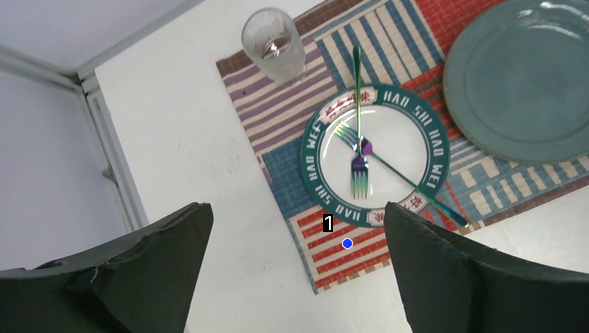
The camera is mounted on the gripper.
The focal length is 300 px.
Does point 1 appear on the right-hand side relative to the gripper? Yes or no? Yes
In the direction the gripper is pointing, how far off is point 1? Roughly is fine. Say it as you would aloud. One hundred fourteen millimetres
